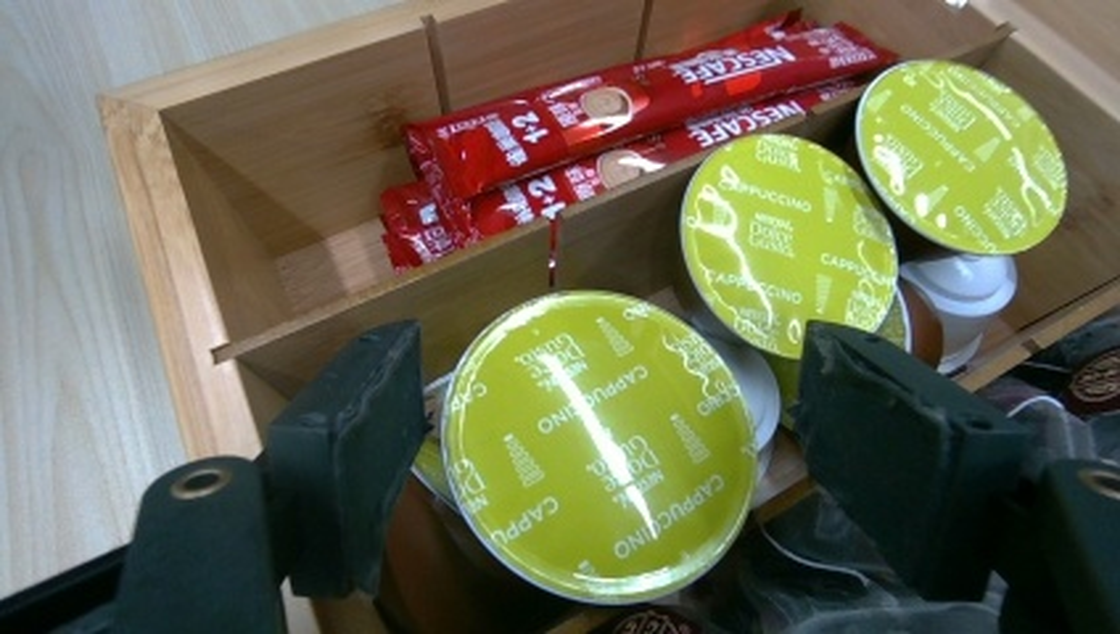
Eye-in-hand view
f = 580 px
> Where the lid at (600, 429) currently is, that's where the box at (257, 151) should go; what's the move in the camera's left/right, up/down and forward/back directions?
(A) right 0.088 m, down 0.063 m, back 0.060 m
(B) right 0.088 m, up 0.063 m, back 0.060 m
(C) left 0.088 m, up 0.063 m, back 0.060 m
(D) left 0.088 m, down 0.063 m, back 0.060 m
A
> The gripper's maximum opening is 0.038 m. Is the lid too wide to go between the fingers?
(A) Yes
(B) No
A
